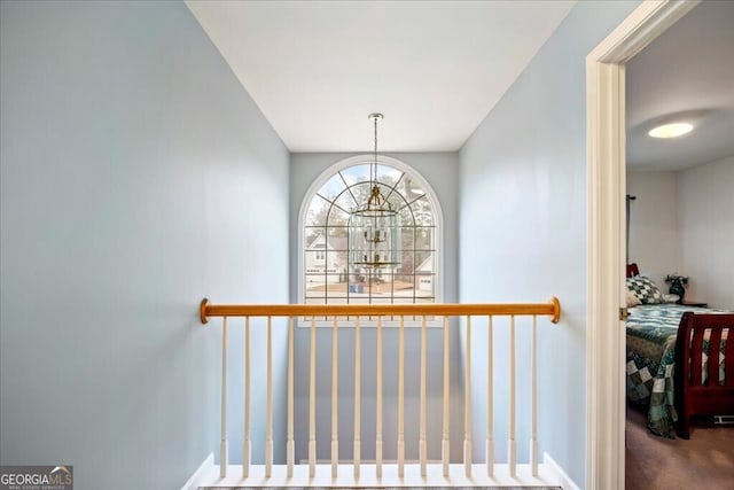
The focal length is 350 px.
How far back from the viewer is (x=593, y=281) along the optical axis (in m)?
1.43

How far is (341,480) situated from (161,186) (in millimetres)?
1603

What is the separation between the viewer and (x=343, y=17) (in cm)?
168

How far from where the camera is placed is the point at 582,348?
1.52m

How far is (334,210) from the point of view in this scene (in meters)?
4.21

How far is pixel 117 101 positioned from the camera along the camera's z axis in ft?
3.75

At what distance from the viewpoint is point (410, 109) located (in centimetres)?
277

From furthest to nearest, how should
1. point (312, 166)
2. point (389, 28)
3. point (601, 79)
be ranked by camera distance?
1. point (312, 166)
2. point (389, 28)
3. point (601, 79)

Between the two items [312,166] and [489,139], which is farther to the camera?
[312,166]

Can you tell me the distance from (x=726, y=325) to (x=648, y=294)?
1841 millimetres

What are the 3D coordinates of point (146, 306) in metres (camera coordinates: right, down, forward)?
(-0.82, 0.23, 1.29)

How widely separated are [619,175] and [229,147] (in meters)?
2.03

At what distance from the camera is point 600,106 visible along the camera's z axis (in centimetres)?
142

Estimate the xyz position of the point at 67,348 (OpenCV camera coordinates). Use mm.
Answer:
(-827, 284, 963)

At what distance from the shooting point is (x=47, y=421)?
917 mm

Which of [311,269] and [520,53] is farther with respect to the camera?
[311,269]

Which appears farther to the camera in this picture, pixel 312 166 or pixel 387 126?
pixel 312 166

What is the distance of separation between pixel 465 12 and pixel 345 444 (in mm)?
4192

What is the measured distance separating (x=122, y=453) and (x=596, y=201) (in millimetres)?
1976

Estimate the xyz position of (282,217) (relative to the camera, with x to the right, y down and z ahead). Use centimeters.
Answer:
(-90, -29, 372)

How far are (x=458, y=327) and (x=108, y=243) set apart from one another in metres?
3.51

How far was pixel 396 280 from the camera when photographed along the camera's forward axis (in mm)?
4258

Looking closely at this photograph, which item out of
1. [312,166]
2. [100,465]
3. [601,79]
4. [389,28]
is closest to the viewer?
[100,465]
